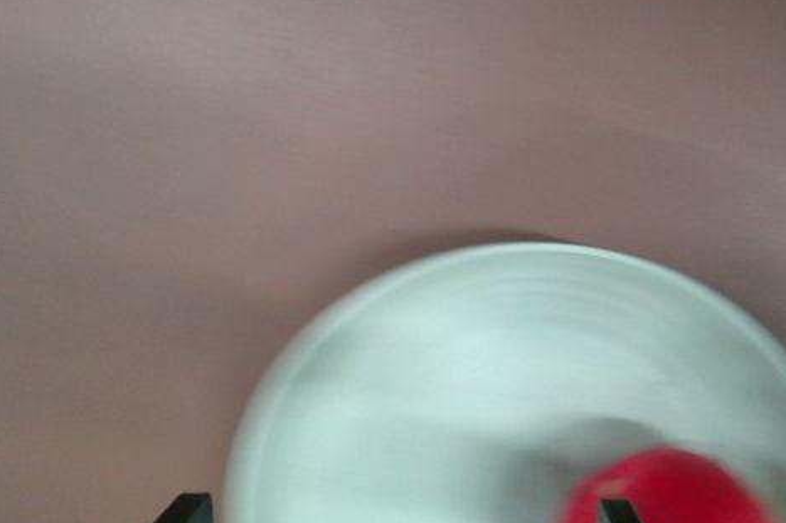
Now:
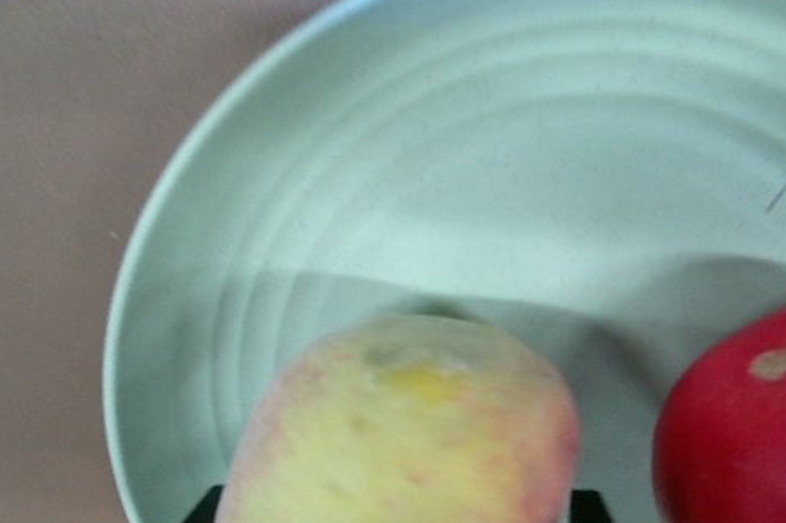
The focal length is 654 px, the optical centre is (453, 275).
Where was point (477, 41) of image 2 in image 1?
[487, 276]
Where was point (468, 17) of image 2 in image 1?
[484, 265]
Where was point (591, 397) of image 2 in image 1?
[529, 495]
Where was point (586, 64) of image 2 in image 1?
[547, 296]
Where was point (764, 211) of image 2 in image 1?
[644, 392]
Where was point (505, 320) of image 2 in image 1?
[481, 437]
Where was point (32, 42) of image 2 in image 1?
[228, 233]
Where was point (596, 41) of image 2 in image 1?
[553, 285]
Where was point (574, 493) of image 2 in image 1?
on the gripper
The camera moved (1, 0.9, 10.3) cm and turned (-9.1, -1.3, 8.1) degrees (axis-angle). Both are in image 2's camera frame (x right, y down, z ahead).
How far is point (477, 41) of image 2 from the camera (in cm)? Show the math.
Match in image 1: (487, 276)
Lens distortion: small
Without the rotation = (487, 276) rotated by (9.1, 1.3, -8.1) degrees = (495, 166)
Disparity in y = 166 - 41 = 125 px
Pixels from centre = 166 - 275 = -109 px
Depth = (focal length * move down - pixels from centre * move ahead) / disparity = (654 * 0.9 - (-109) * 10.3) / 125 = (588.6 - (-1122.7)) / 125 = 1711.3 / 125 = 13.7 cm
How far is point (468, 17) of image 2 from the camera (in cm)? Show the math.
Match in image 1: (484, 265)
Lens distortion: small
Without the rotation = (484, 265) rotated by (9.1, 1.3, -8.1) degrees = (490, 155)
Disparity in y = 155 - 17 = 138 px
Pixels from centre = 155 - 275 = -120 px
Depth = (focal length * move down - pixels from centre * move ahead) / disparity = (654 * 0.9 - (-120) * 10.3) / 138 = (588.6 - (-1236)) / 138 = 1824.6 / 138 = 13.2 cm
